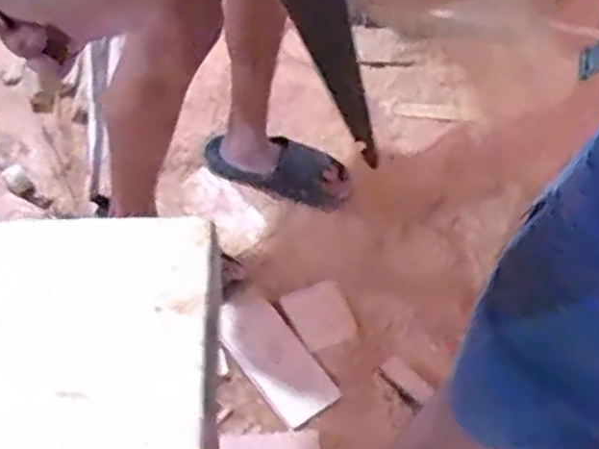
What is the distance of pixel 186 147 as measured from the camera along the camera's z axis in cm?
142.6

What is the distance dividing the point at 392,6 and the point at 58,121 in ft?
2.253

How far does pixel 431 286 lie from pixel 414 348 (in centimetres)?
12.7

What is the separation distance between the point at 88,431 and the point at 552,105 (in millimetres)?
1272

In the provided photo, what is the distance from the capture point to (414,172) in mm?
1452

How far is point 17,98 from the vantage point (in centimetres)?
158.8

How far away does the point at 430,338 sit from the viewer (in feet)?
4.198

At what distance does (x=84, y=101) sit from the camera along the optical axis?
60.15 inches

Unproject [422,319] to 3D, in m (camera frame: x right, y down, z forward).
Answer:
(0.217, 0.165, 1.300)

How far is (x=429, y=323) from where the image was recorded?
4.254 feet

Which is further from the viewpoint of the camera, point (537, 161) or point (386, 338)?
point (537, 161)

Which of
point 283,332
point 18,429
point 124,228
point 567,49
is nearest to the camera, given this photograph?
point 18,429

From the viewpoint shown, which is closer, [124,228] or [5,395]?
[5,395]

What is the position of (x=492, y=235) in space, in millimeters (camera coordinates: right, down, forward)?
(365, 20, 1384)

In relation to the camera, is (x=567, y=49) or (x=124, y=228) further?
(x=567, y=49)

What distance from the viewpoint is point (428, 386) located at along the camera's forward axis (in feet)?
4.005

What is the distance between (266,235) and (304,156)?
16.3cm

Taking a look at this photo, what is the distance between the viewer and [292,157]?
1.406 metres

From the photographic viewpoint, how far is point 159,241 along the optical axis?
1.245 feet

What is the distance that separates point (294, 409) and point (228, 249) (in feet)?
1.062

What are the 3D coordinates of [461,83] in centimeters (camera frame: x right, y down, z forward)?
(33.1, -28.8, 150.4)

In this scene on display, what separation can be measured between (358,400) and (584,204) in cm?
77.9

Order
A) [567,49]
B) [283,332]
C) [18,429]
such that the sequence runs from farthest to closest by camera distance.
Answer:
1. [567,49]
2. [283,332]
3. [18,429]
